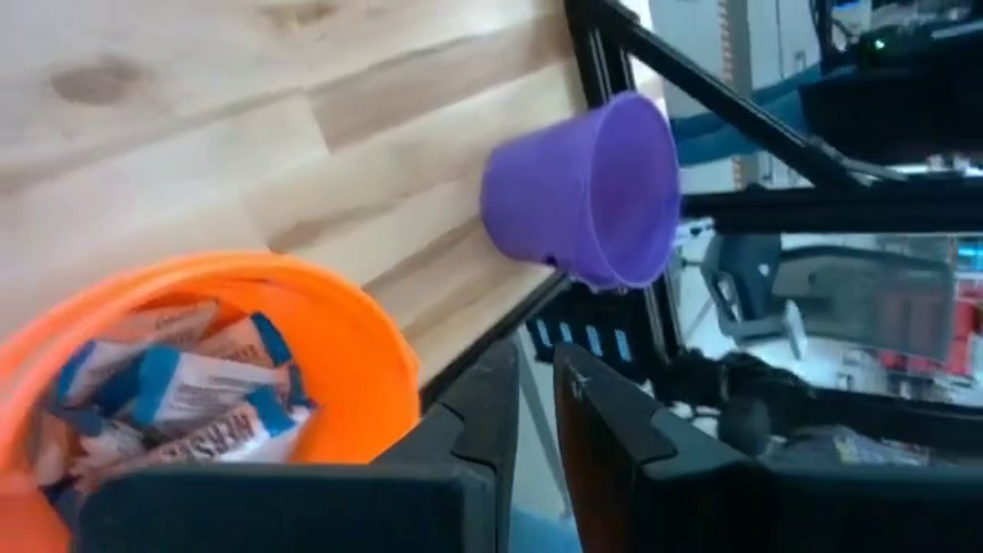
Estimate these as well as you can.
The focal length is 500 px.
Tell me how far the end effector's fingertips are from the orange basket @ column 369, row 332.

Roughly 13.7 cm.

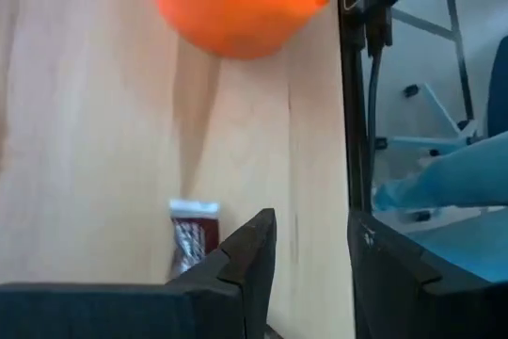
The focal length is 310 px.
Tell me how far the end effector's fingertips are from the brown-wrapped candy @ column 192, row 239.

Roughly 9.3 cm.

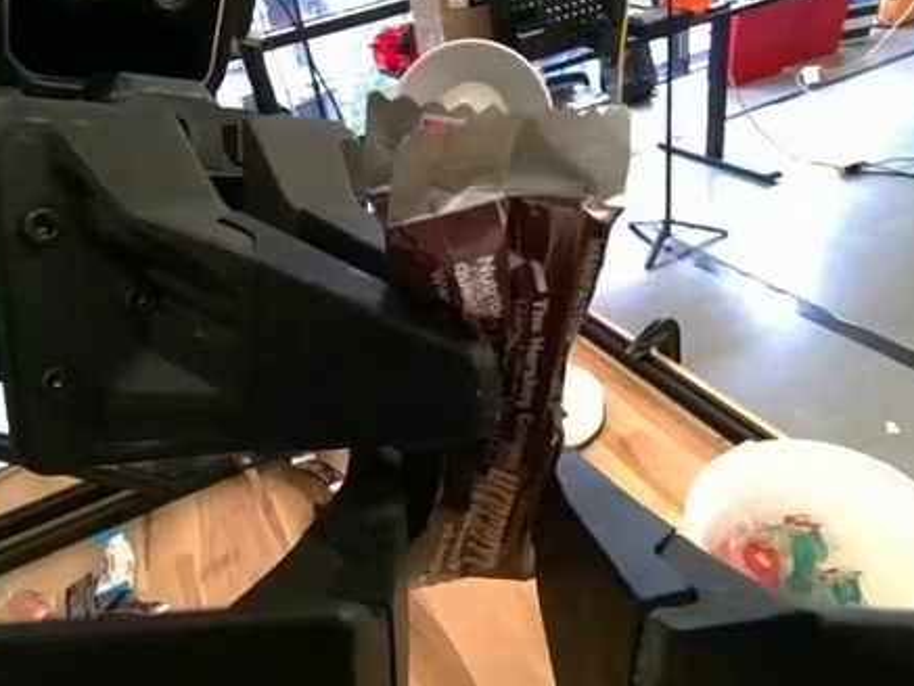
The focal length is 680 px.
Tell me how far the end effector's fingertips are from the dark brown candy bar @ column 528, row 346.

Roughly 3.1 cm.

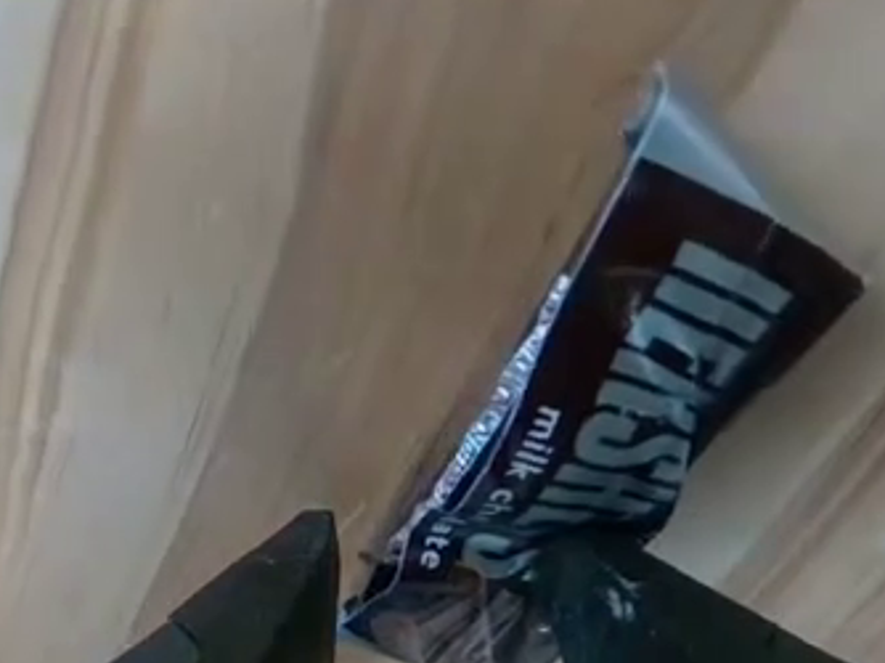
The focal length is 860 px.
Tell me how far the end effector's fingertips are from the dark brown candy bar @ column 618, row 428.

Roughly 3.1 cm.

